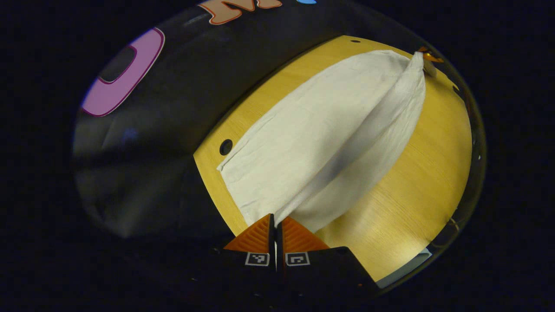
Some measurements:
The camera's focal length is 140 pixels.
In this image, the depth of the point at (230, 146) is roughly 36.6 centimetres.
The distance from the camera to the point at (257, 215) is 24.2 centimetres.
Seen from the camera, the point at (383, 129) lies at a depth of 18.5 centimetres.
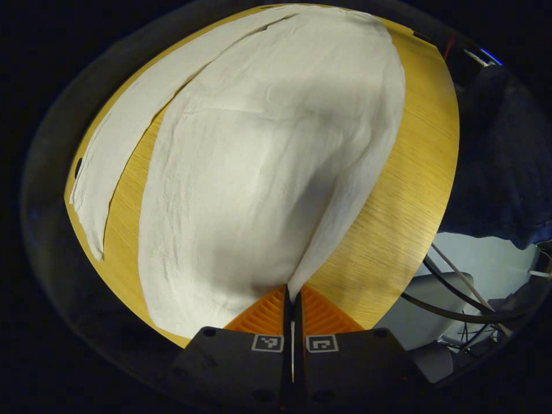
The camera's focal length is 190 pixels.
In this image, the depth of the wooden table at (410, 172) is roughly 11.9 centimetres.
The distance from the camera to the point at (330, 315) is 8.6 centimetres.
Seen from the camera, the point at (278, 276) lies at a depth of 14.1 centimetres.
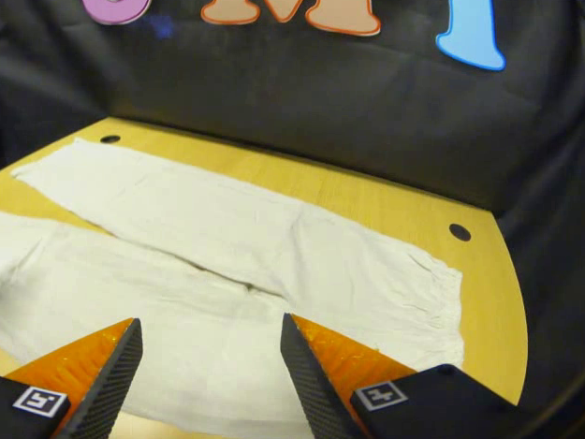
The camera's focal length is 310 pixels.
In this image, the depth of the waist at (431, 300) is roughly 36.7 centimetres.
The distance from the camera to the trousers at (208, 255) is 36.6 centimetres.
Seen from the camera, the black booth wall at (262, 95) lies at a depth of 47.8 centimetres.
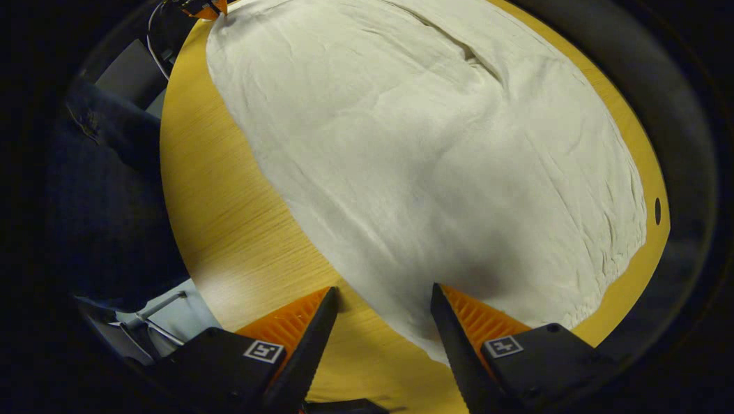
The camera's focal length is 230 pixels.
In this image, the depth of the trousers at (421, 149) is roughly 13.9 centimetres.
The distance from the camera to the point at (349, 326) is 14.6 centimetres.
Seen from the camera, the point at (487, 212) lies at a depth of 13.3 centimetres.
